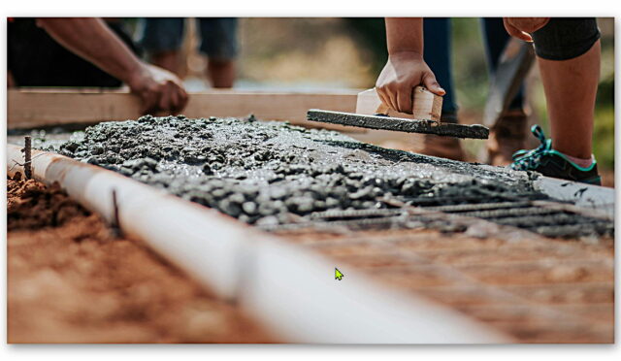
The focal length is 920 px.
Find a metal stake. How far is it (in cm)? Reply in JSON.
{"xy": [27, 157], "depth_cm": 200.3}
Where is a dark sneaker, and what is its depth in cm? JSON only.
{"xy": [553, 162], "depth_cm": 222.9}
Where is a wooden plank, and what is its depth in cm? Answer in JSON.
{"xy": [196, 107], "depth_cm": 270.0}
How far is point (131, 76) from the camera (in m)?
2.73
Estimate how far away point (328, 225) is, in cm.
166.1
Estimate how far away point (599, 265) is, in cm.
160.1
